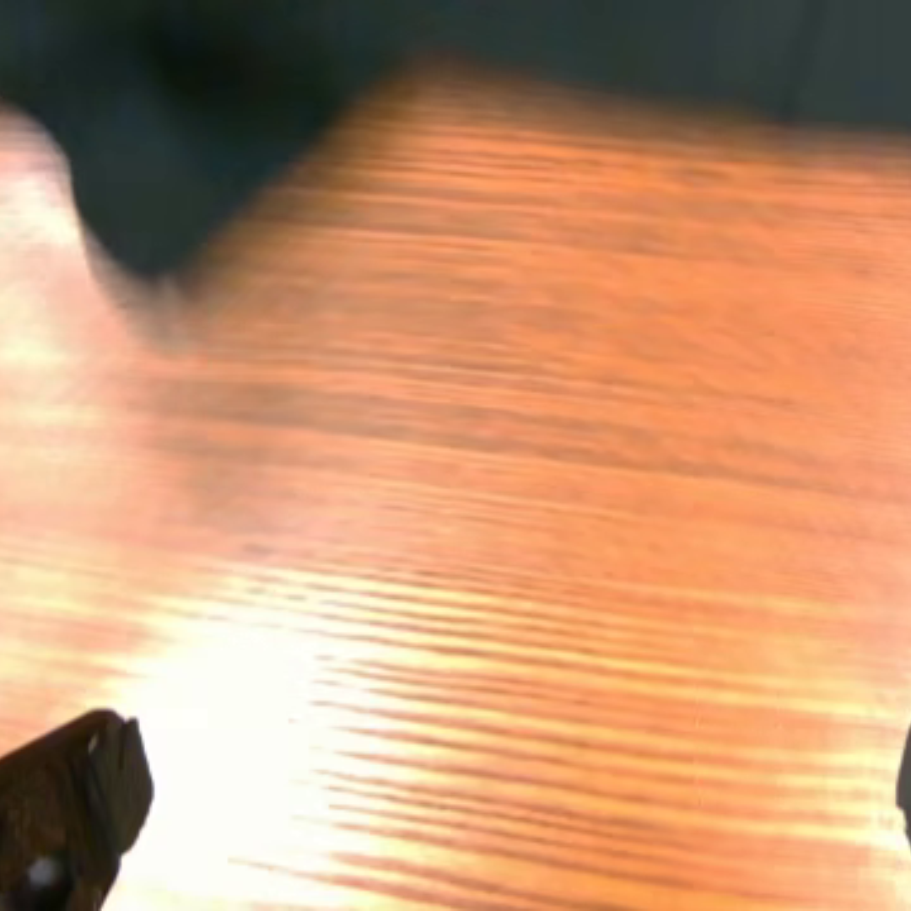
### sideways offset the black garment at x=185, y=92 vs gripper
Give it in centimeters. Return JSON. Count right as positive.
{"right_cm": -10.5}

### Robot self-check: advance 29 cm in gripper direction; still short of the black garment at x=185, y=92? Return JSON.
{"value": false}

